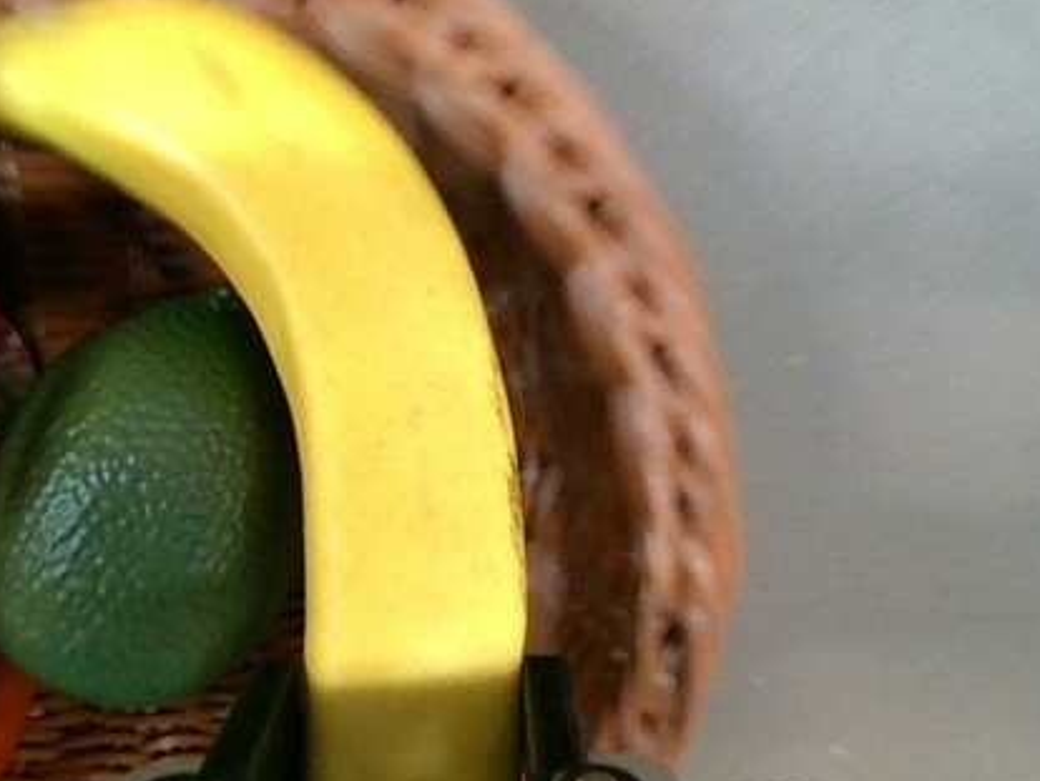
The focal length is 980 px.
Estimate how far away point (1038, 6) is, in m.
0.213
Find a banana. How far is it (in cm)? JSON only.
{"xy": [380, 478], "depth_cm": 14.6}
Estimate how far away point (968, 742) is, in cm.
24.8
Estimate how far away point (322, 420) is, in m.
0.147
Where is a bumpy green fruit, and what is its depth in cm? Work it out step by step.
Location: (129, 503)
Edges: (111, 325), (159, 707)
Apparent size = √((159 - 111)² + (707 - 325)²) = 385 px
Physical size ≈ 7.7 cm
Distance from the camera = focal length · physical size / apparent size = 980 · 7.7 / 385 = 19.6 cm
